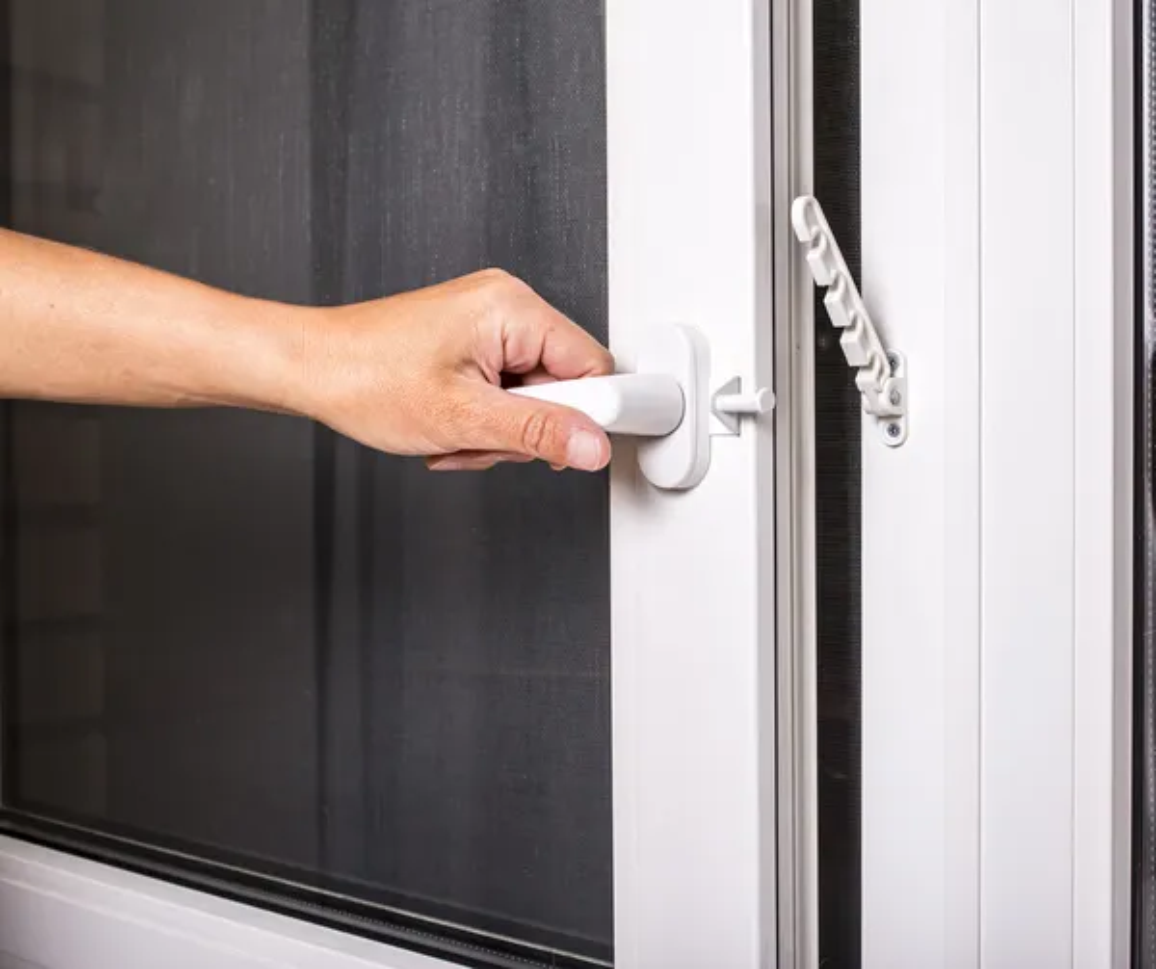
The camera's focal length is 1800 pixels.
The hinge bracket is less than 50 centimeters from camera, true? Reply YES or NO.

NO

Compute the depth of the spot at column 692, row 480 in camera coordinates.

99.6 centimeters

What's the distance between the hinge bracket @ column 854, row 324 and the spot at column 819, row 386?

6.7 centimeters

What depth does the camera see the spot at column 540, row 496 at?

110.0 centimeters

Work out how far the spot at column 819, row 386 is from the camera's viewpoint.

101.6 centimeters

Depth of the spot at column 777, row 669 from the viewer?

99.6 centimeters

